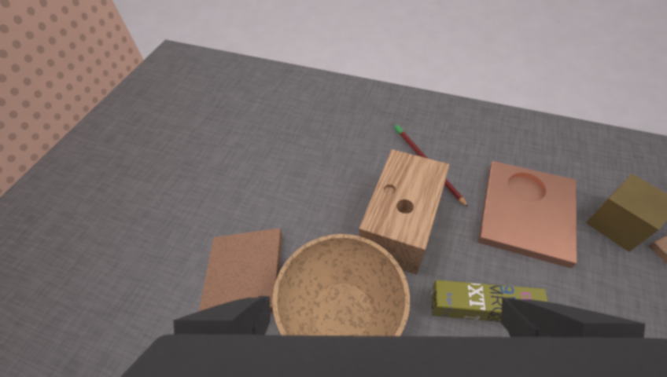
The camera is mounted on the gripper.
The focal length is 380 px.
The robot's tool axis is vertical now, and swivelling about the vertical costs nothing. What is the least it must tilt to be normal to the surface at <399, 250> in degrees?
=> 90
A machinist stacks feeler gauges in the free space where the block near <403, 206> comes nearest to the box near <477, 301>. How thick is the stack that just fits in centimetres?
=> 2
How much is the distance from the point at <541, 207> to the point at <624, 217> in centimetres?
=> 7
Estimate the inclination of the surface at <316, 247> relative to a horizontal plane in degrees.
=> 76
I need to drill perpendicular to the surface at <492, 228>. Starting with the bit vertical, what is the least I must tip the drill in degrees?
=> 0
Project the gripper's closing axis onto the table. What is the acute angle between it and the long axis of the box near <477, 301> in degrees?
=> 5
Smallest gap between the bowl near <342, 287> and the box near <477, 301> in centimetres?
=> 3
